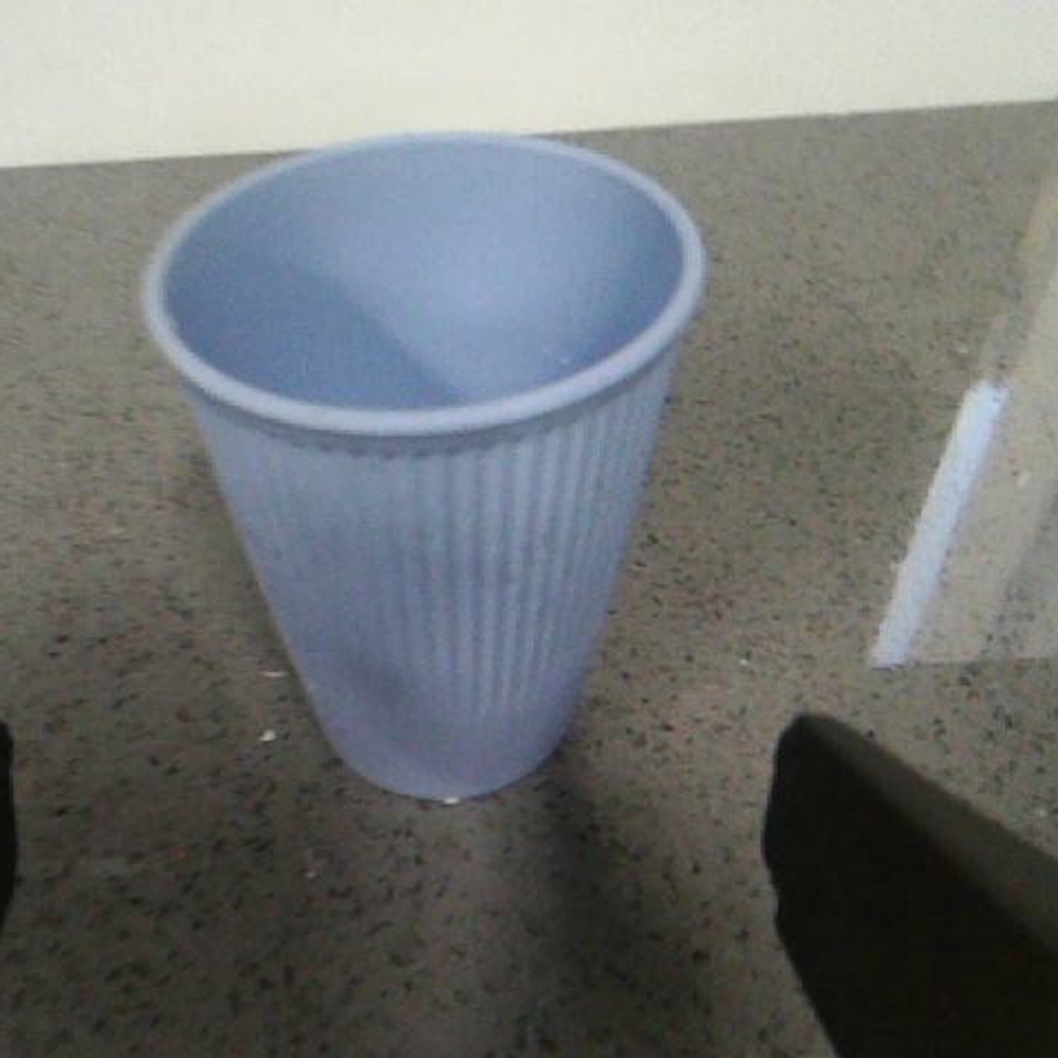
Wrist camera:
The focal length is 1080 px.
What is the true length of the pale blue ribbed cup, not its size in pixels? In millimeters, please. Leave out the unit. 101
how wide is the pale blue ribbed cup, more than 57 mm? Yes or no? Yes
